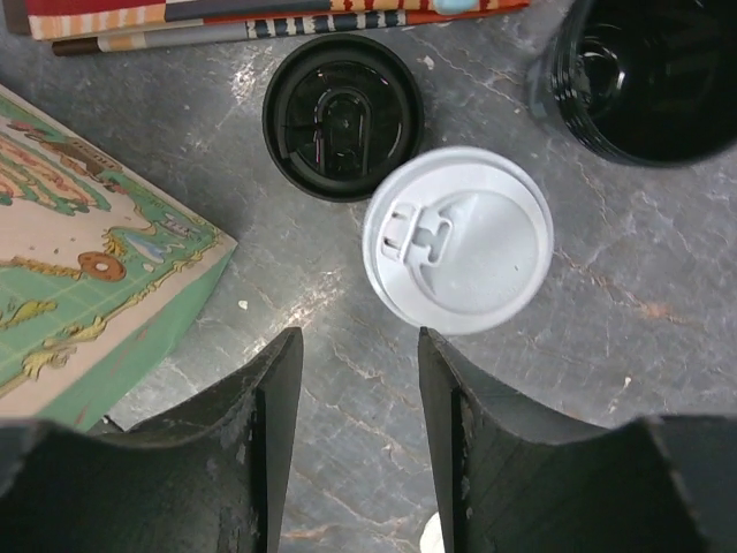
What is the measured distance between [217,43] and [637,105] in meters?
0.250

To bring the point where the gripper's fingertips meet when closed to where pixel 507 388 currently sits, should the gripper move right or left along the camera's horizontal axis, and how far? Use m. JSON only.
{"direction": "right", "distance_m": 0.032}

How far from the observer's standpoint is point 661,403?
33.8cm

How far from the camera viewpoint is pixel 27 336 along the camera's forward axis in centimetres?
13.8

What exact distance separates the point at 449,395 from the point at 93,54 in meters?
0.313

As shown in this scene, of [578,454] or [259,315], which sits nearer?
[578,454]

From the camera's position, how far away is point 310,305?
324 millimetres

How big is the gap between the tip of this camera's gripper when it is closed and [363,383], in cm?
20.0

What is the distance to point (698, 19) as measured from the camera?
0.667ft

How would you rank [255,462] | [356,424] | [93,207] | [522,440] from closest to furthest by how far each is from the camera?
[522,440] < [255,462] < [93,207] < [356,424]

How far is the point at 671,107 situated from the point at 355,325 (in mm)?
227

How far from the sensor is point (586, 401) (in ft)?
1.112

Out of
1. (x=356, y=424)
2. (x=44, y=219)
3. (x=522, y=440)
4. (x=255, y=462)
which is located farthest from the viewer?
(x=356, y=424)

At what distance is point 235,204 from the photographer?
1.002 ft

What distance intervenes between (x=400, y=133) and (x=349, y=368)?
0.176 m

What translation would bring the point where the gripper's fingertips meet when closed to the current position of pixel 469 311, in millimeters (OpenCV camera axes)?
(50, -5, 64)

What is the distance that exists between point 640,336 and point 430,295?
205 millimetres

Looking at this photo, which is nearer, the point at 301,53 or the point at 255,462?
the point at 255,462

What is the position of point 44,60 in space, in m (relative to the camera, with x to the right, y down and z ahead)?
(-0.205, -0.138, 0.283)

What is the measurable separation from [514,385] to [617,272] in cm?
10.9

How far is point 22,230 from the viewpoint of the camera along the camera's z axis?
0.577 feet

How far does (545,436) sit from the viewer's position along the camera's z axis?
66mm

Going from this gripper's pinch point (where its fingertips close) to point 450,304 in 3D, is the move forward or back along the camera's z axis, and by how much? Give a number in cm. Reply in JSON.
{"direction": "forward", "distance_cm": 6.4}

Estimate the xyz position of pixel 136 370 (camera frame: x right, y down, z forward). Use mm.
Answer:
(-113, 46, 220)

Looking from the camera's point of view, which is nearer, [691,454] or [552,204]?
[691,454]

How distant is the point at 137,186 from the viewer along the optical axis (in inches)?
11.32

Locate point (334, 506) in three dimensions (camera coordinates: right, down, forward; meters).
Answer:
(-0.027, 0.190, 0.372)
